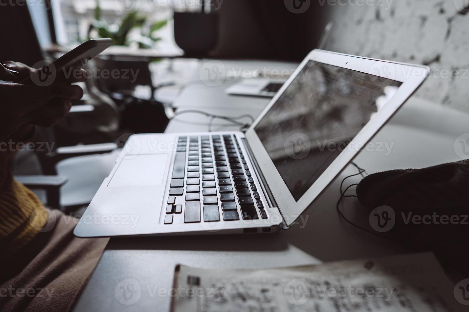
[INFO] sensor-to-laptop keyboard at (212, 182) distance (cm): 34.3
